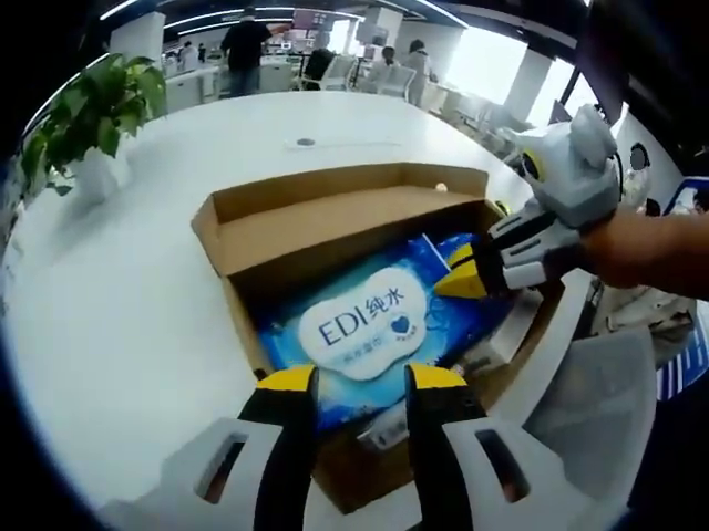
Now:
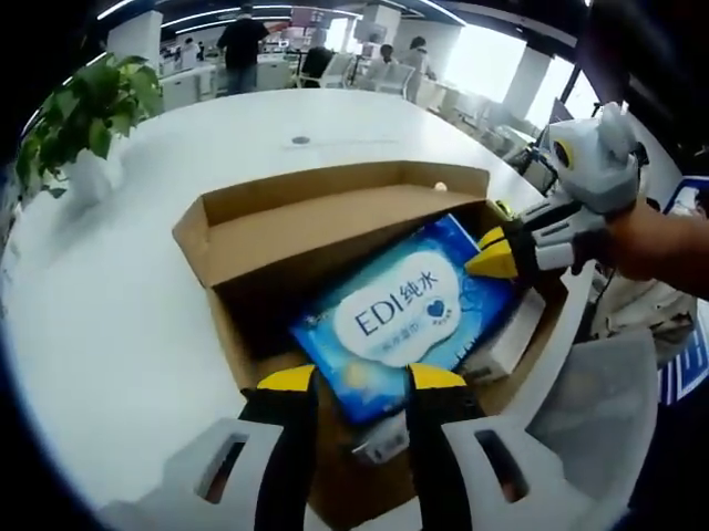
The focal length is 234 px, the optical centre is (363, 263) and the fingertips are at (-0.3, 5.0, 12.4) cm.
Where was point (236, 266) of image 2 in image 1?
[249, 258]
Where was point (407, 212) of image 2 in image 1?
[409, 211]
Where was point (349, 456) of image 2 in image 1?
[354, 442]
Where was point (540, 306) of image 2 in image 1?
[536, 302]
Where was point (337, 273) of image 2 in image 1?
[336, 270]
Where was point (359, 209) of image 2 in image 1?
[364, 207]
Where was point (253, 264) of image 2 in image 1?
[266, 256]
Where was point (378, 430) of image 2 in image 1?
[380, 419]
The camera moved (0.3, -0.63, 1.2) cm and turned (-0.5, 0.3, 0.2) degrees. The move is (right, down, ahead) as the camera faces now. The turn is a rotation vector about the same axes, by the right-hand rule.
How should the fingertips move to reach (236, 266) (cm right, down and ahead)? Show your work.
Same point in image 1: (249, 258)
Lens distortion: too large to triangulate
Estimated depth ≈ 13.3 cm
Right of the camera ≈ -8.0 cm
Down from the camera ≈ 0.2 cm
From the fingertips = (right, down, depth) − fingertips = (-8.0, 0.2, 13.3) − (-0.3, 5.0, 12.4) = (-7.7, -4.8, 0.9) cm
Between the fingers? no
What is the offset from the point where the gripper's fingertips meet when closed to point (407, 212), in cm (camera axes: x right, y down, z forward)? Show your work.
Same point in image 1: (409, 211)
Lens distortion: small
Corrected for the turn = (409, 211) rotated by (0.5, -0.3, -0.2) degrees = (408, 209)
Disparity in y = 209 − 212 = -3 px, too small to triangulate
Estimated depth ≈ 20.3 cm
Right of the camera = (x − centre x) × depth / focal length = (407 − 363) × 20.3 / 234 = 3.8 cm
Down from the camera = (y − centre y) × depth / focal length = (212 − 263) × 20.3 / 234 = -4.4 cm
From the fingertips = (right, down, depth) − fingertips = (3.8, -4.4, 20.3) − (-0.3, 5.0, 12.4) = (4.1, -9.4, 7.9) cm
Between the fingers? no
